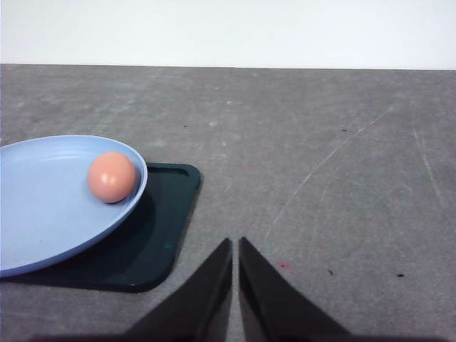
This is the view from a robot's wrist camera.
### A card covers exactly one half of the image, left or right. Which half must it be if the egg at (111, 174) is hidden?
left

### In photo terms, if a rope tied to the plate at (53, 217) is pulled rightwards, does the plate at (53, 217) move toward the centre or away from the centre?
toward the centre

